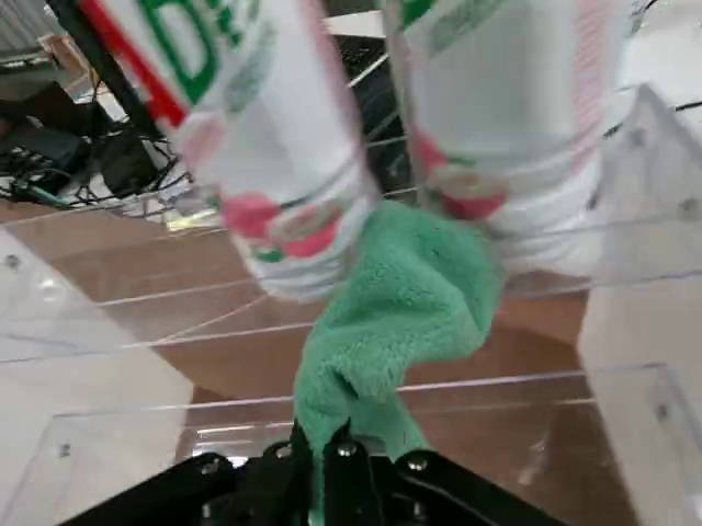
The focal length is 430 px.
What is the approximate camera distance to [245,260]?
0.177m

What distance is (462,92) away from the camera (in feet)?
0.373

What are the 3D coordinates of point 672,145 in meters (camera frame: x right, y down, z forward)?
(0.117, -0.044, 0.153)

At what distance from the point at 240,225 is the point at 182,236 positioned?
0.395ft

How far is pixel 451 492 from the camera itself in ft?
0.298

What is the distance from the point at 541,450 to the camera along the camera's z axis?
293 mm

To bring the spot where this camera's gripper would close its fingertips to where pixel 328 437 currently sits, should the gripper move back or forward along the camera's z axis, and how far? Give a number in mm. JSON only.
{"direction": "back", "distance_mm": 38}

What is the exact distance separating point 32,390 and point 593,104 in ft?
1.034

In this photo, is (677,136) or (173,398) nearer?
(677,136)

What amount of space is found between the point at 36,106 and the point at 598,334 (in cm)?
101.9

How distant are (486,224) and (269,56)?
3.41 inches

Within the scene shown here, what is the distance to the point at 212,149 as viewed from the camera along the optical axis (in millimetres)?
125

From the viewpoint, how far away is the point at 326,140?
134mm

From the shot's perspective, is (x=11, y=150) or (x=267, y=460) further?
(x=11, y=150)

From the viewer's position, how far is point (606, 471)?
274 mm

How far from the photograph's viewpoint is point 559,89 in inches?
4.28

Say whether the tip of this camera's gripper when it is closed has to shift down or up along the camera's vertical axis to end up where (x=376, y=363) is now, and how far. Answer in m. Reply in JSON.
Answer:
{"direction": "up", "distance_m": 0.025}

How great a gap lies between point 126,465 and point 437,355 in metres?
0.290

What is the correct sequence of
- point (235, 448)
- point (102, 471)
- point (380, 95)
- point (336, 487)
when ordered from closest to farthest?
point (336, 487) → point (102, 471) → point (235, 448) → point (380, 95)

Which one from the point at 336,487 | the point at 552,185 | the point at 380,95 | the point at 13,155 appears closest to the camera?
the point at 336,487

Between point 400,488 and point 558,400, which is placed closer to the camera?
point 400,488

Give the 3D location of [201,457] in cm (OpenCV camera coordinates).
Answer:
(-3.7, 4.7, 10.3)

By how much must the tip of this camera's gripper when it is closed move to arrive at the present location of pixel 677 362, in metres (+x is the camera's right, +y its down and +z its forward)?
(0.145, -0.014, 0.021)

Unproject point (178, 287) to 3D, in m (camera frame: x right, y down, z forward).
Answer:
(-0.089, 0.012, 0.216)

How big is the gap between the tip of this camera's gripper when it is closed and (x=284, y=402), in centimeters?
22.9

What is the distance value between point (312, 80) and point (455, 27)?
0.042m

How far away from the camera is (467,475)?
0.097 meters
